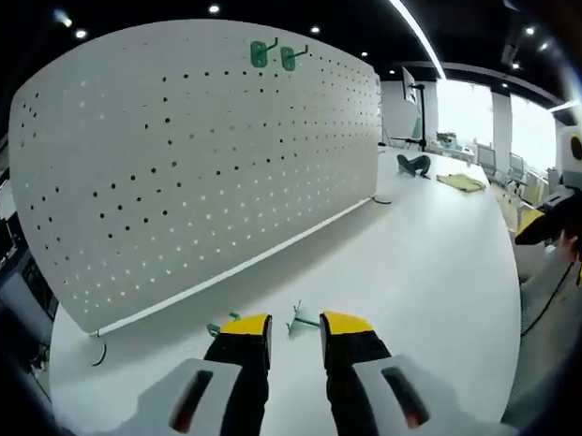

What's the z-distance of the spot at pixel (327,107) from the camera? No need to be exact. 12 inches
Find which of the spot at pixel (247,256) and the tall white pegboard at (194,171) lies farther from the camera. the spot at pixel (247,256)
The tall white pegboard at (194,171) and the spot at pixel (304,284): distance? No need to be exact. 8 inches
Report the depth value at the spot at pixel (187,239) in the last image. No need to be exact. 9 inches
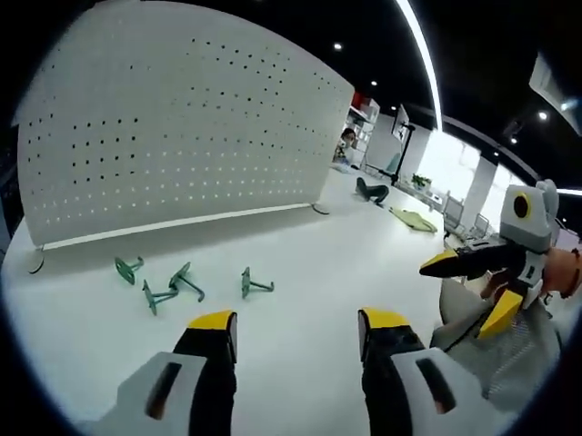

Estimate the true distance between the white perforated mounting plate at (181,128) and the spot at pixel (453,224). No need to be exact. 158 inches
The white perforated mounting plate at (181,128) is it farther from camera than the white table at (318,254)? no
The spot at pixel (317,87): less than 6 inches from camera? no
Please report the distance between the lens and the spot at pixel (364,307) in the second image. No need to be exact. 10 inches
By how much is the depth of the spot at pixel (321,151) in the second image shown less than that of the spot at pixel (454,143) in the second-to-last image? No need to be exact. 79 inches
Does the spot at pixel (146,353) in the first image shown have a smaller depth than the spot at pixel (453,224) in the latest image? yes
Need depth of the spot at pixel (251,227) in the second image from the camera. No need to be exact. 14 inches
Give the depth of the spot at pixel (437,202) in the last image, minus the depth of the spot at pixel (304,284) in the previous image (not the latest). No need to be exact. 95 inches
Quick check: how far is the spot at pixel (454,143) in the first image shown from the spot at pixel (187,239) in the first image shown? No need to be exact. 160 inches
